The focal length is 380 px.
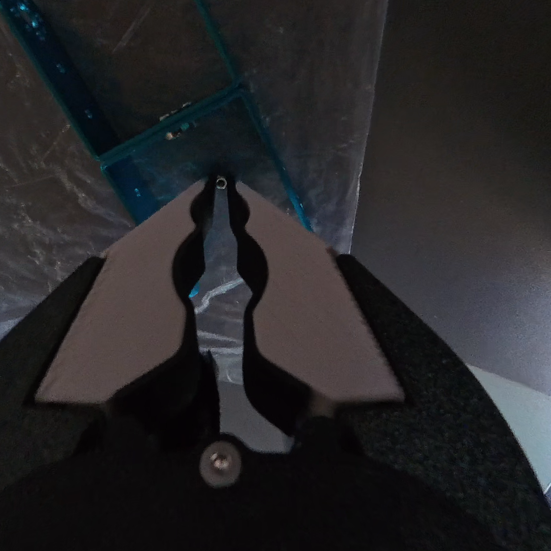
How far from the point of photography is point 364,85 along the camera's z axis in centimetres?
13.4

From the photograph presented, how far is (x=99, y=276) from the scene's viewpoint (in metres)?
0.09

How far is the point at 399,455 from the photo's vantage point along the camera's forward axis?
0.210 ft

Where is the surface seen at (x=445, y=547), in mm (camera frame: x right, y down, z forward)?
(19, 30, 53)

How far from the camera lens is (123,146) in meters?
0.12

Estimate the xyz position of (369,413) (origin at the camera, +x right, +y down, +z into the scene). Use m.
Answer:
(0.014, 0.021, 0.069)

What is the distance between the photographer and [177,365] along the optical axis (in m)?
0.07

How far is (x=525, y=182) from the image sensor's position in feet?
0.52

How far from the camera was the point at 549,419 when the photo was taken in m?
0.22

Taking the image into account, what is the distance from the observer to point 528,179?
15.6cm

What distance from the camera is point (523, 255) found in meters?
0.17

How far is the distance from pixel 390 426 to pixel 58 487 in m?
0.05

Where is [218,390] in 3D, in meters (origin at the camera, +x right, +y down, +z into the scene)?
(-0.033, 0.057, 0.205)
